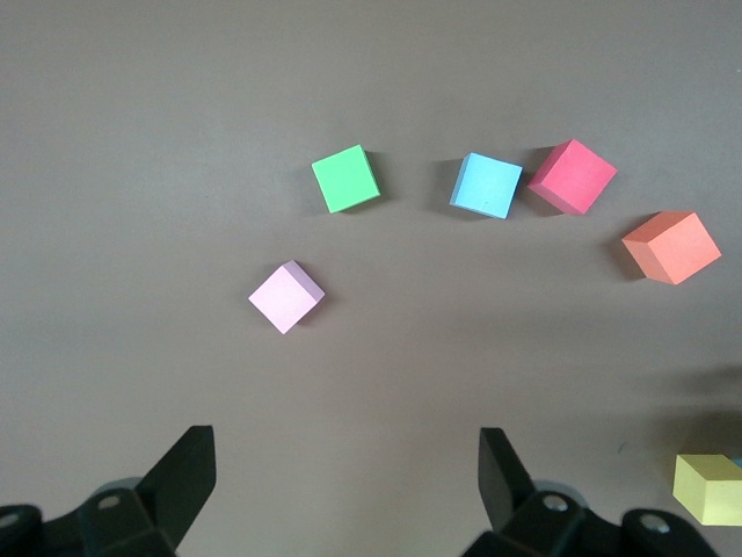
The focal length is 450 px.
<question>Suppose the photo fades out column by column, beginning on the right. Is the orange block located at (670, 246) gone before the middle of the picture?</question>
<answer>yes</answer>
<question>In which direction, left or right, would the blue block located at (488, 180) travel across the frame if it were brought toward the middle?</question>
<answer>left</answer>
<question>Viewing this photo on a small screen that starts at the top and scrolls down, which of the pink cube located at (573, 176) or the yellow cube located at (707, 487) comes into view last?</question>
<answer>the yellow cube</answer>
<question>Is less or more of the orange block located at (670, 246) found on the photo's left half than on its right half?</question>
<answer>less</answer>
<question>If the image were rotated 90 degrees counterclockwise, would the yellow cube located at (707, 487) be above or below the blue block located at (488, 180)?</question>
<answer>above</answer>
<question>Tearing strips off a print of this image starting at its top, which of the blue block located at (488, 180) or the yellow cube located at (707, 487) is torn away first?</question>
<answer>the blue block</answer>
